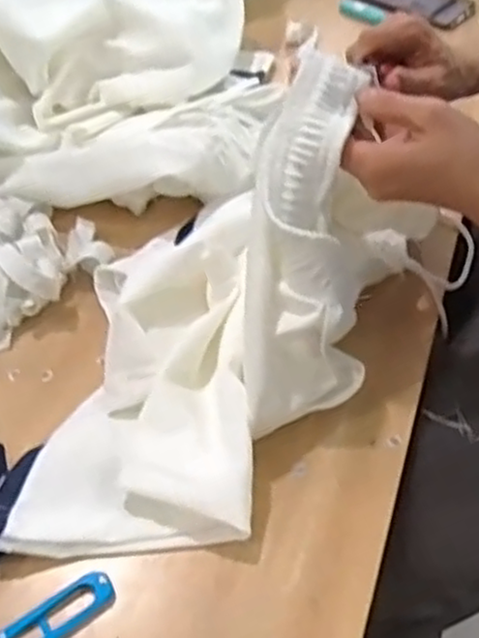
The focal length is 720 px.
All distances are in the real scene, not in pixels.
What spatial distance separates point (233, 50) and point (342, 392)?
1.626 feet

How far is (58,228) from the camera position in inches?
27.23

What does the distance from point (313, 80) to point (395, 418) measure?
0.820ft

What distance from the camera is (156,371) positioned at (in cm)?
52.7

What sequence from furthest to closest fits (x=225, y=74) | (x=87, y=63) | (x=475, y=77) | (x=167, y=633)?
(x=225, y=74), (x=87, y=63), (x=475, y=77), (x=167, y=633)

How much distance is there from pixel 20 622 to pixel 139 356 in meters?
0.19

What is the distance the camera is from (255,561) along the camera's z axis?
1.537 feet

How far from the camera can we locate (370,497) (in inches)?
19.60

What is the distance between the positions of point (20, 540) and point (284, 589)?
0.556 feet

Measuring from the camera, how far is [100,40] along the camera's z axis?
71.3 cm

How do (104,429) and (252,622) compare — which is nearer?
(252,622)

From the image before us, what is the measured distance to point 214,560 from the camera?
468 millimetres

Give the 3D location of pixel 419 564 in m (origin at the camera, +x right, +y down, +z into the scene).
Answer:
(0.129, 0.177, 0.509)

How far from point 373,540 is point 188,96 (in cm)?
49.6

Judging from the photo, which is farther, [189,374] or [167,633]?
[189,374]

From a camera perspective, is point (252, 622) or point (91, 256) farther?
point (91, 256)

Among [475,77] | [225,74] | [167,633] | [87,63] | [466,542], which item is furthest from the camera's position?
[225,74]

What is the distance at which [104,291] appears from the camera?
2.051 feet

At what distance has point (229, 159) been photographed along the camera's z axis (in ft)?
2.16

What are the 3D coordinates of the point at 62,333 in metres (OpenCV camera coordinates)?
(-0.147, 0.012, 0.610)

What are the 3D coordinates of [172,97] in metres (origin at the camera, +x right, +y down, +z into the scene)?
(-0.067, -0.225, 0.749)

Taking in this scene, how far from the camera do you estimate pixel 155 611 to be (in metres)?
0.45

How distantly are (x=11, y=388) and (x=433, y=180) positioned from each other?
35.1cm
